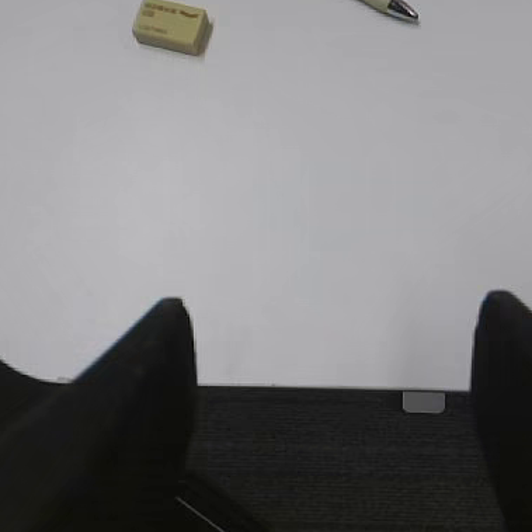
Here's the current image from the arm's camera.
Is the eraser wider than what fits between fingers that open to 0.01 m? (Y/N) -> Y.
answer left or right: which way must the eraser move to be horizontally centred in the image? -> Right.
